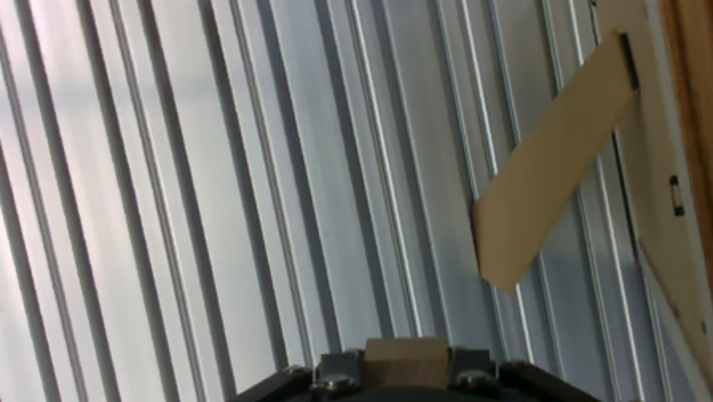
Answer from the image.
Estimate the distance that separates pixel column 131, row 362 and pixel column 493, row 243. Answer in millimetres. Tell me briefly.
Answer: The real-world distance between pixel column 131, row 362 and pixel column 493, row 243 is approximately 272 mm.
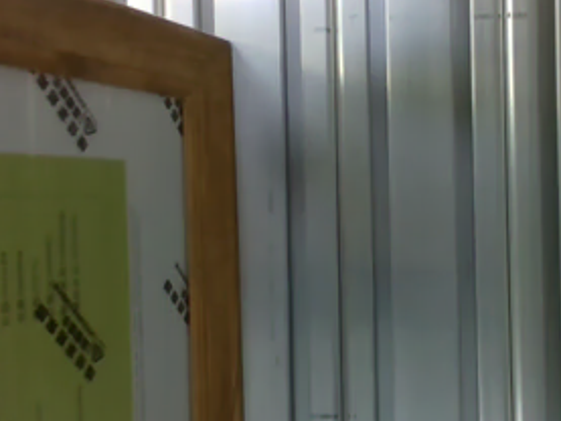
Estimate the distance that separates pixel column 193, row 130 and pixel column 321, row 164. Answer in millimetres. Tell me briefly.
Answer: The real-world distance between pixel column 193, row 130 and pixel column 321, row 164 is approximately 62 mm.
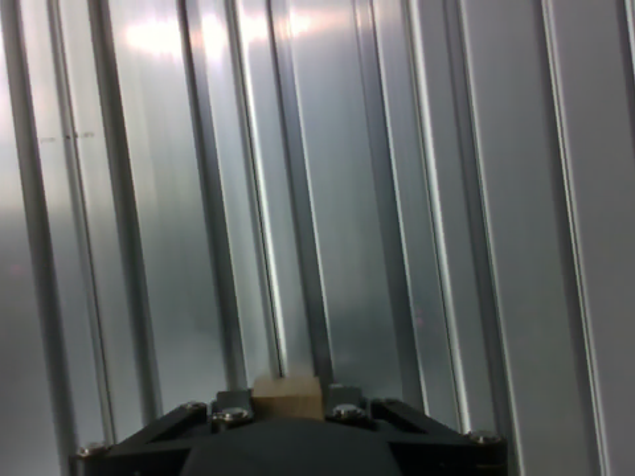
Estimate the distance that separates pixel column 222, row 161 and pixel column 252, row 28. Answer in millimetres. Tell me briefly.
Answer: The real-world distance between pixel column 222, row 161 and pixel column 252, row 28 is approximately 62 mm.
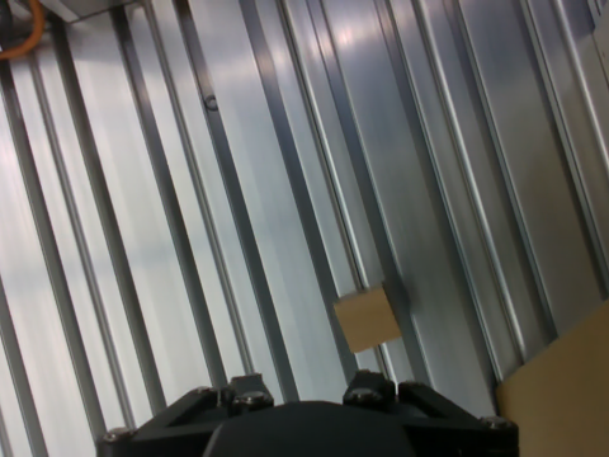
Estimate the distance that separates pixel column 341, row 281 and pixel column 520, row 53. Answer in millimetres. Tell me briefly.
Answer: The real-world distance between pixel column 341, row 281 and pixel column 520, row 53 is approximately 175 mm.
